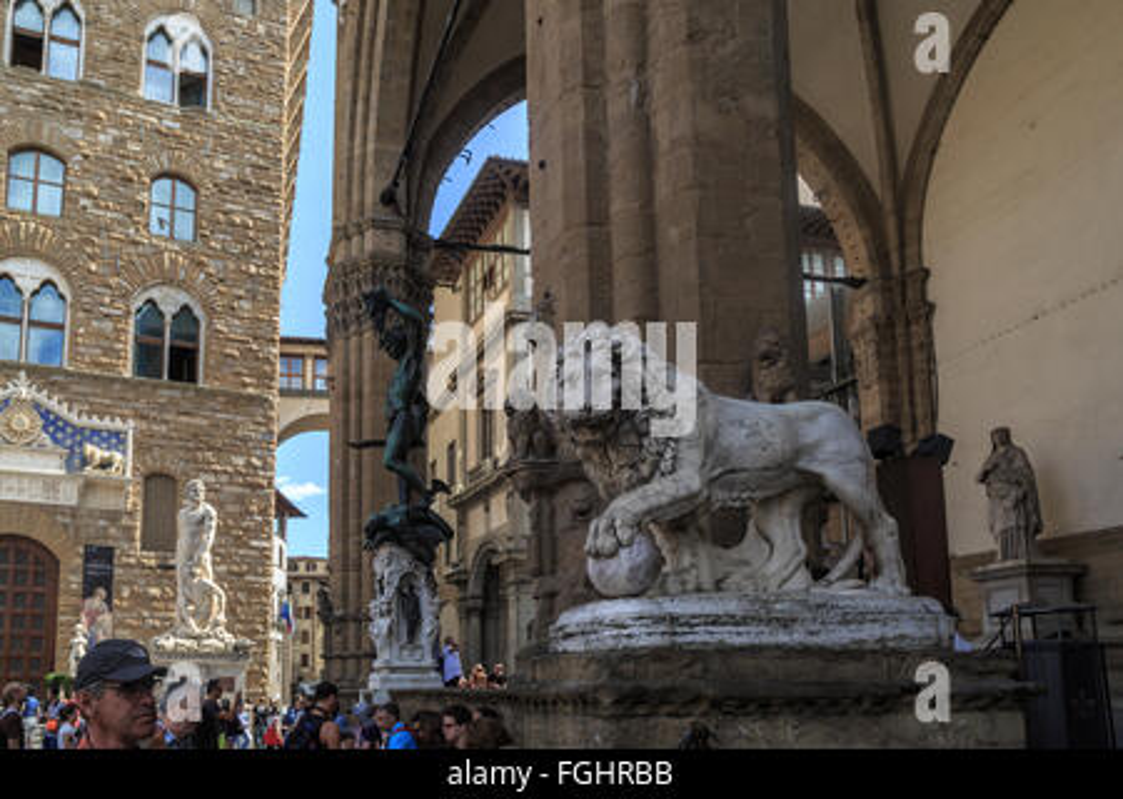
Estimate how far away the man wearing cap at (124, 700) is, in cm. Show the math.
Edges: (119, 638), (119, 749)
Physical size ≈ 25.1 cm
Apparent size = 749 − 638 = 111 px
Focal length ≈ 1180 px
Depth = focal length × physical size ÷ apparent size = 1180 × 25.1 ÷ 111 = 266.8 cm
